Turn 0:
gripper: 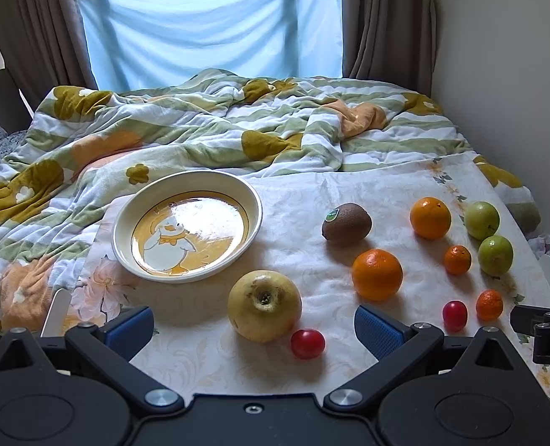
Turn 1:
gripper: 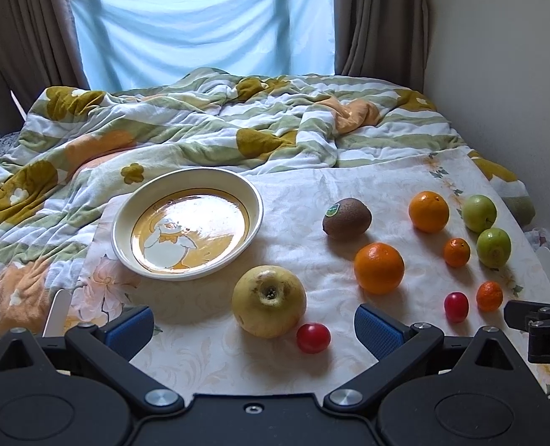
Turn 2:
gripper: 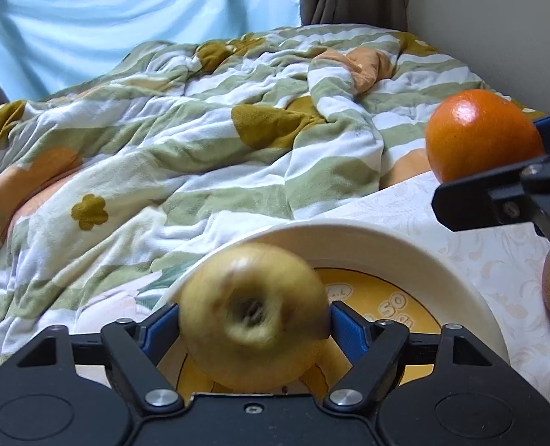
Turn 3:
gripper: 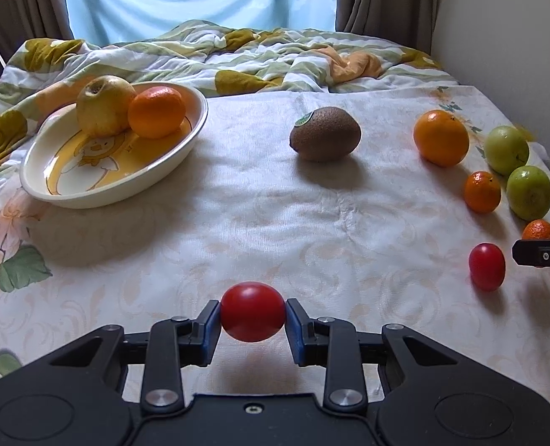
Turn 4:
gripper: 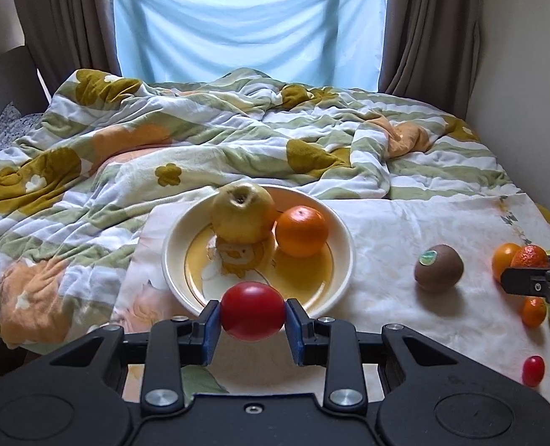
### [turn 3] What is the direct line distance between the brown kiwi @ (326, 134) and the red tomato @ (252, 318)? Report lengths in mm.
169

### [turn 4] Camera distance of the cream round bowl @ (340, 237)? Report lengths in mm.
330

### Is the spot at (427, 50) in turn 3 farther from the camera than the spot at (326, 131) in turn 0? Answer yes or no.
Yes.

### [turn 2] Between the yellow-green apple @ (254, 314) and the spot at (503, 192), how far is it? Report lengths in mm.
97

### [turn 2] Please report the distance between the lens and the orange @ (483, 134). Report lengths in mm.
87

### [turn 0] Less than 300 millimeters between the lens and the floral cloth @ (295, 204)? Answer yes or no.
No.

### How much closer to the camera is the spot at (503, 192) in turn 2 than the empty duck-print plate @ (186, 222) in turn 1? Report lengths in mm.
331

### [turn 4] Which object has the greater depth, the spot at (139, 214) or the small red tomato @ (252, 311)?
spot at (139, 214)

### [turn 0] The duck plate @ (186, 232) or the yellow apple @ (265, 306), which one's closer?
yellow apple

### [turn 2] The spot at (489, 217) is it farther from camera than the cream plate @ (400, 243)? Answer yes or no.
No.

